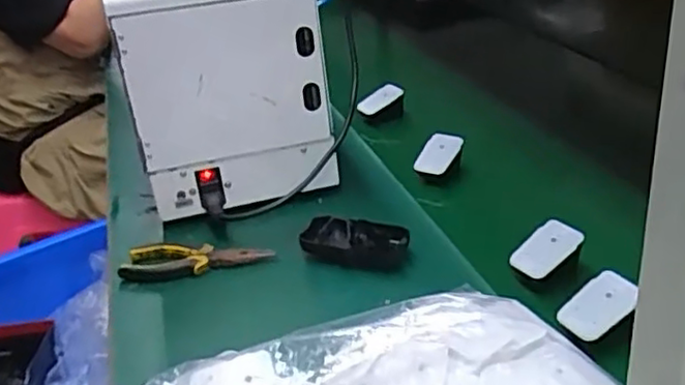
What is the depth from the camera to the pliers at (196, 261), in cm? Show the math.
Edge pixels: (117, 270), (274, 253)
Physical size parallel to the image plane ≈ 16.6 cm
Size in the image = sqrt((274 - 117)^2 + (270 - 253)^2) = 158 px
Focal length ≈ 690 px
Distance from the camera = focal length * physical size / size in the image = 690 * 16.6 / 158 = 72.5 cm
